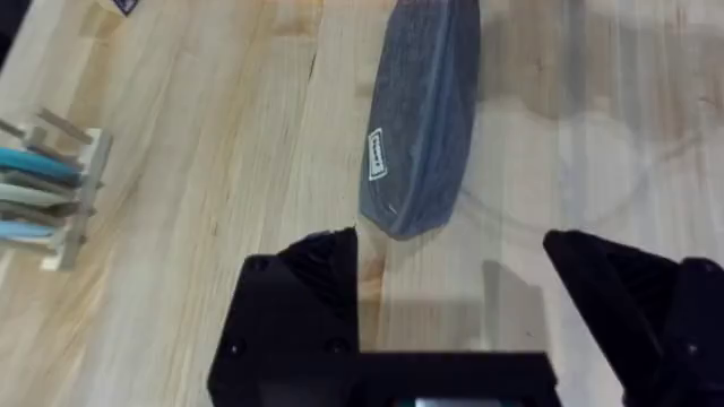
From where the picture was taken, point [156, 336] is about 32.7 centimeters away.
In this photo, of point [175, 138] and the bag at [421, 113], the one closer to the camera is the bag at [421, 113].
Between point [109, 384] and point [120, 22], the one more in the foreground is point [109, 384].
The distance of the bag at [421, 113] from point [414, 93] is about 2.2 centimeters.
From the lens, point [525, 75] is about 37.7 centimeters away.
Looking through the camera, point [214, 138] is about 37.7 centimeters away.
